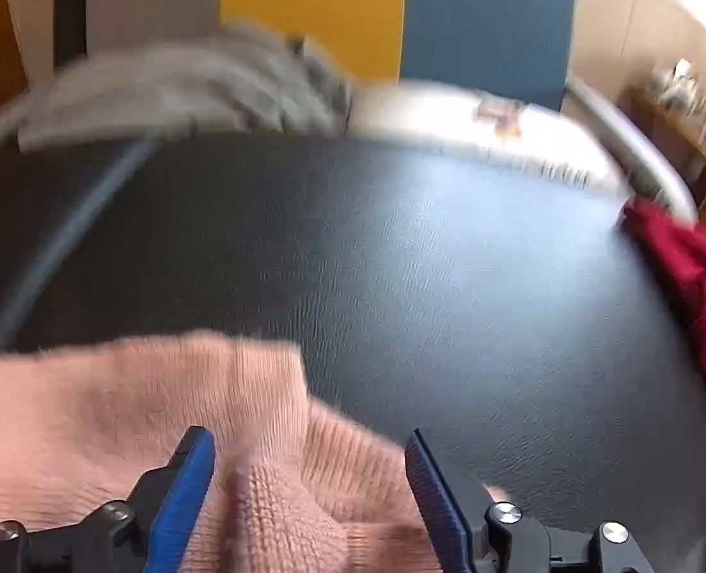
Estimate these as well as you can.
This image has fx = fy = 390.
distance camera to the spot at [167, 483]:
74 millimetres.
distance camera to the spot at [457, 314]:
212 millimetres.
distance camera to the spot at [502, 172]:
329 millimetres.
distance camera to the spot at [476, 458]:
158 millimetres.
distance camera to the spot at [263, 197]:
269 millimetres.
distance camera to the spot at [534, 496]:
146 millimetres.
